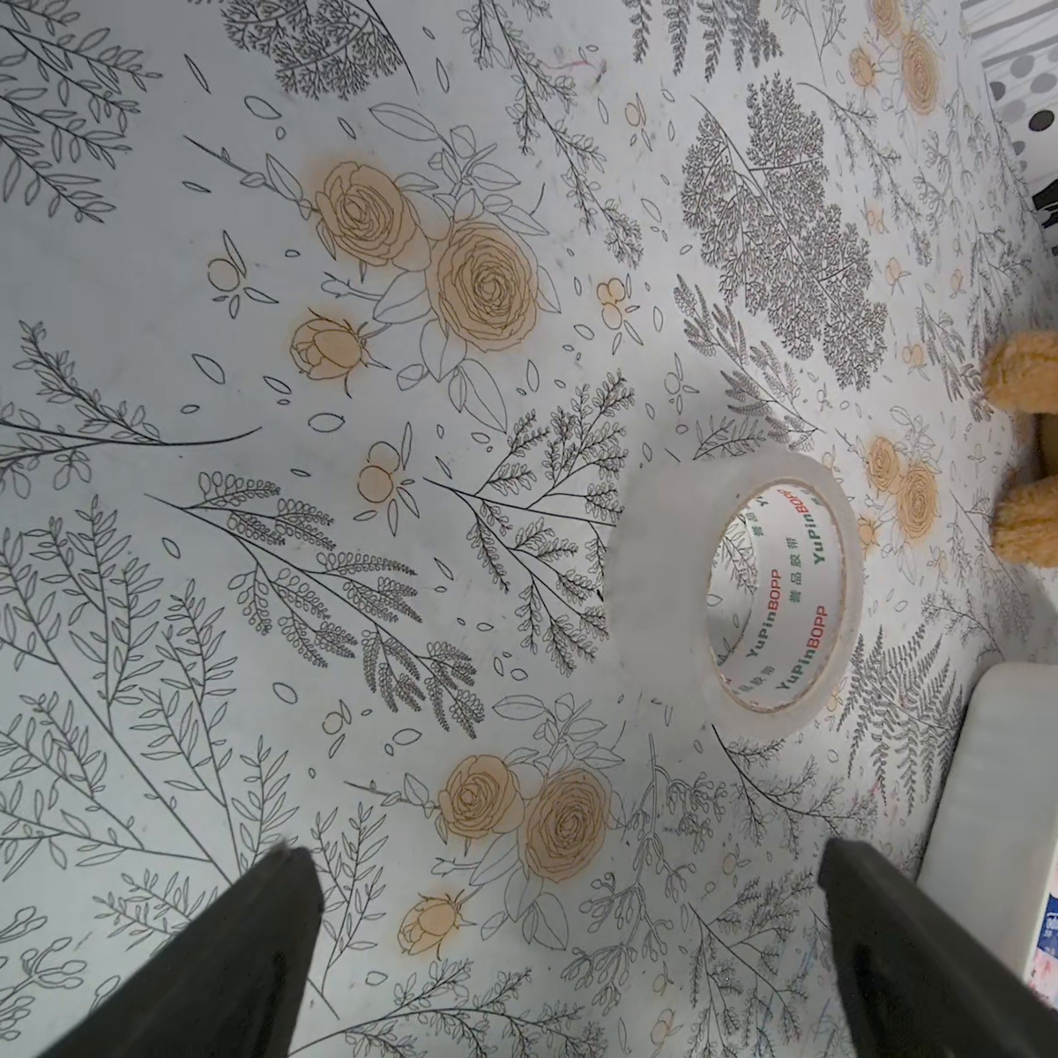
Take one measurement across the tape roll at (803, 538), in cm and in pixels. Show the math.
Physical span ≈ 10.4 cm
Opposite edges: (606, 559), (858, 612)
Span in pixels = √((858 - 606)² + (612 - 559)²) = 258 px
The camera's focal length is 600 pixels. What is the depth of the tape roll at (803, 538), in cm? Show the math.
Depth = focal length × physical span / span in pixels = 600 × 10.4 / 258 = 24.2 cm
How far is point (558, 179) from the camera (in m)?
0.210
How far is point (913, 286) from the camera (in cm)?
33.4
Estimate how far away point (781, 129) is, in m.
0.270
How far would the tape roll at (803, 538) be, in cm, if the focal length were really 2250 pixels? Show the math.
Depth = focal length × physical span / span in pixels = 2250 × 10.4 / 258 = 90.7 cm
